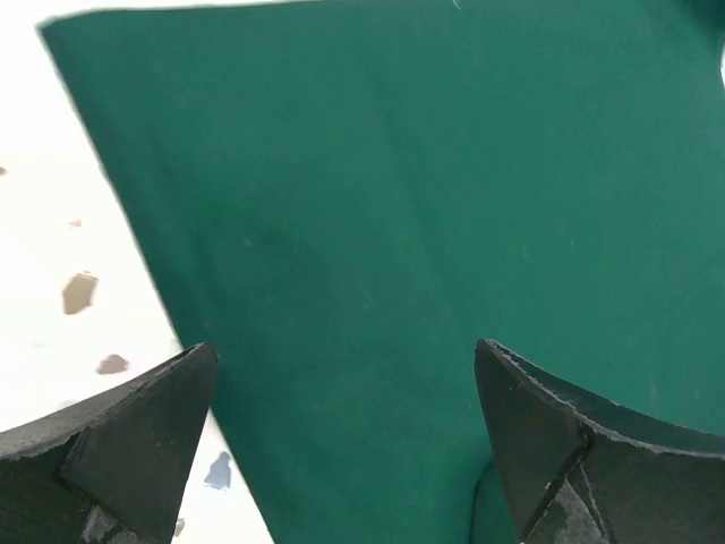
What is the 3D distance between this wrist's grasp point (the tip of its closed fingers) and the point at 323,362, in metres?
0.087

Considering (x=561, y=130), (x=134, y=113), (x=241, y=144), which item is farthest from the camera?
(x=561, y=130)

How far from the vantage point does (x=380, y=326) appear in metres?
0.249

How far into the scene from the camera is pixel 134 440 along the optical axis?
94mm

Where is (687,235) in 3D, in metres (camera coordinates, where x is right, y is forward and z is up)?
(0.299, 0.412, 0.038)

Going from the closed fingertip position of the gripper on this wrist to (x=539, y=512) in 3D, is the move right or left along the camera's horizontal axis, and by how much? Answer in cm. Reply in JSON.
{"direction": "right", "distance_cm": 4.6}

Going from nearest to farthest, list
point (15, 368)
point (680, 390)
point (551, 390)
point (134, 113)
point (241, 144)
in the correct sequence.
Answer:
point (551, 390) < point (15, 368) < point (134, 113) < point (241, 144) < point (680, 390)

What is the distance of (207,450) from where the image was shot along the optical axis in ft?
0.656

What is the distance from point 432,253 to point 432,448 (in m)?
0.115

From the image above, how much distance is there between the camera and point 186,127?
212 millimetres

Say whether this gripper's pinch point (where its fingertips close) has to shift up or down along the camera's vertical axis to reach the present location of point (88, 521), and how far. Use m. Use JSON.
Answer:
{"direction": "down", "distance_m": 0.020}

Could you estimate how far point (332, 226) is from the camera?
243 millimetres

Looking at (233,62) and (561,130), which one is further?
(561,130)

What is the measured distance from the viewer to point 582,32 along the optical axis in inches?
14.62

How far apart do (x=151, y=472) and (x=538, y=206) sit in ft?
0.970

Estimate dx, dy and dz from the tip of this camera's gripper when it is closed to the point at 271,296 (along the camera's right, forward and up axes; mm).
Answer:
(-41, 74, 14)

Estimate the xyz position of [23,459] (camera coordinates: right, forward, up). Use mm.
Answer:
(-51, 64, -27)

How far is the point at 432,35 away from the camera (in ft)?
0.960

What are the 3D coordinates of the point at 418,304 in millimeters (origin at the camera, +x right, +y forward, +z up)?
(29, 263, -17)

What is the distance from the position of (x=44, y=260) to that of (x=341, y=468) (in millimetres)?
167

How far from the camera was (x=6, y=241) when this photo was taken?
17.5 cm

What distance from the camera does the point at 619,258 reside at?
35.8 centimetres

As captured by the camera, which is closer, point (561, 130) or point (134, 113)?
point (134, 113)

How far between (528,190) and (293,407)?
221 millimetres

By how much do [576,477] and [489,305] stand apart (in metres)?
0.212

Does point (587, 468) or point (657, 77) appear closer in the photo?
point (587, 468)

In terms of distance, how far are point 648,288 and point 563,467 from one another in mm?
351
